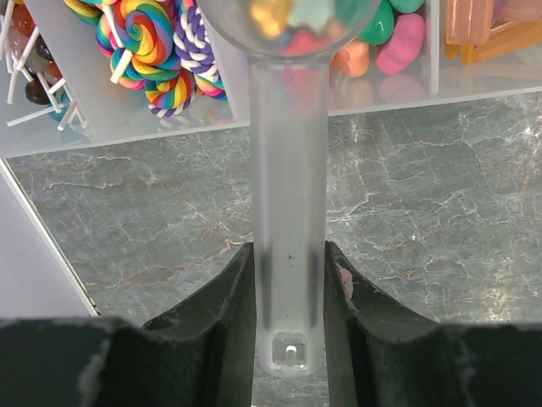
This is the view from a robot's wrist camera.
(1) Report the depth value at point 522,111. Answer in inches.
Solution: Depth: 6.2 inches.
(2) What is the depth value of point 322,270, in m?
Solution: Maybe 0.130 meters.
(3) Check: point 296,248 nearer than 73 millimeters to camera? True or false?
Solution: False
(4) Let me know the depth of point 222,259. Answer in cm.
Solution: It's about 27.3 centimeters away.
